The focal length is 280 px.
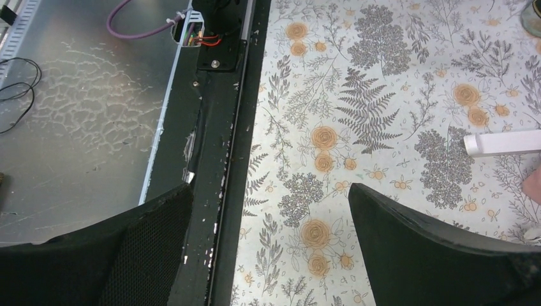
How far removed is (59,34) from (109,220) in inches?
25.98

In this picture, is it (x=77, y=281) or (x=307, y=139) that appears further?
(x=307, y=139)

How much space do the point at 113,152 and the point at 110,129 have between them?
1.73 inches

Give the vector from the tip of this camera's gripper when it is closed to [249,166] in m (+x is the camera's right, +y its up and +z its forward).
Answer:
(-0.037, 0.002, 0.284)

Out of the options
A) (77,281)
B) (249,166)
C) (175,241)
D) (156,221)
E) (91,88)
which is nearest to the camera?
(77,281)

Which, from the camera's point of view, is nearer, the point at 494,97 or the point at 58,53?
the point at 494,97

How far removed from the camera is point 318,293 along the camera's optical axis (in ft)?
1.205

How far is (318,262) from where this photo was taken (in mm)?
380

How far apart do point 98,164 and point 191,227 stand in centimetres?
19.8

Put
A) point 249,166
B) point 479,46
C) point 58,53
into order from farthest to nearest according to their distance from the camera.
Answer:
point 58,53 > point 479,46 > point 249,166

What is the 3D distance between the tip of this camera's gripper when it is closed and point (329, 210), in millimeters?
271

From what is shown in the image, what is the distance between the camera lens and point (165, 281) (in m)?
0.113

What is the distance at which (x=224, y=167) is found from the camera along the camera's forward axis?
0.436 meters

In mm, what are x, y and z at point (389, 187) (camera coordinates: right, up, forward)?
(171, -45, 403)

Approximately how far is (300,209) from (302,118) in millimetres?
148

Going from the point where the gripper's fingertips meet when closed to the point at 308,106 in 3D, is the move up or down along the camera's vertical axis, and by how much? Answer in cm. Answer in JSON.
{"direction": "up", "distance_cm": 10.1}

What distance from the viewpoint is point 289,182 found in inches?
16.49

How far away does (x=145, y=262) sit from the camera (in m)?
0.095

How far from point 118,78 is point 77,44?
0.134 meters

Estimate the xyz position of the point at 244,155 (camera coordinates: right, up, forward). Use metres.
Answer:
(-0.046, 0.001, 0.443)

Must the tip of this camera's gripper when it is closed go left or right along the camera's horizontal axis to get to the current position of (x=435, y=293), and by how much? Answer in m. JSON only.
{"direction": "right", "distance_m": 0.044}

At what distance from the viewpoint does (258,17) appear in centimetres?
52.8

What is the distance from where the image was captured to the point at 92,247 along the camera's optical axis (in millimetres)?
68

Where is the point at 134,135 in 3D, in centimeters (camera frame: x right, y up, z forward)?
(-23.5, 3.5, 46.6)

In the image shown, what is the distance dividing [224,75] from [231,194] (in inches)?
8.39

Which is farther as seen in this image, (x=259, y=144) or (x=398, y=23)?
(x=398, y=23)

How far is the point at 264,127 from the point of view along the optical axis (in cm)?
45.1
